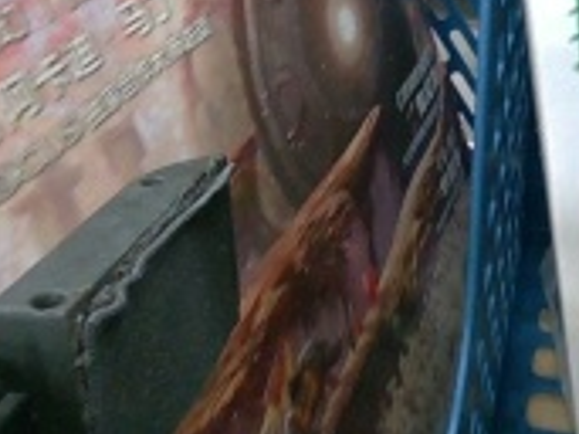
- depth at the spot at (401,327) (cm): 22.2
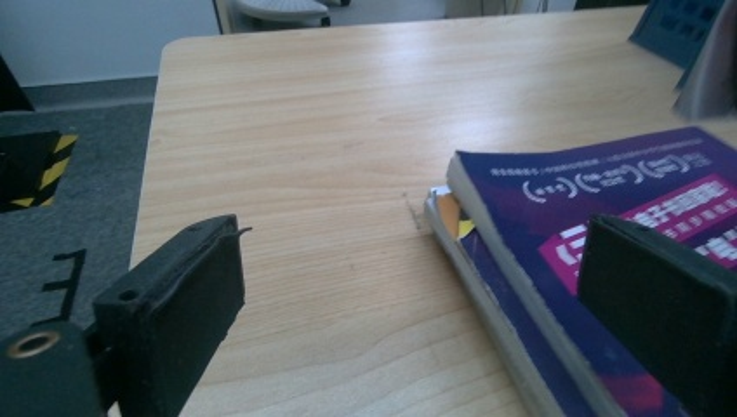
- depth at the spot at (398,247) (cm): 20.2
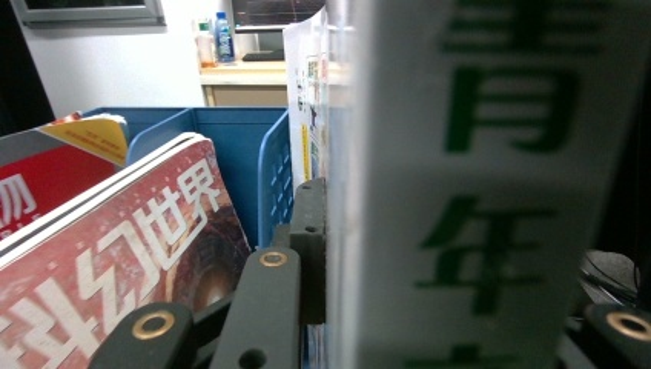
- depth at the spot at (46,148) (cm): 21.9
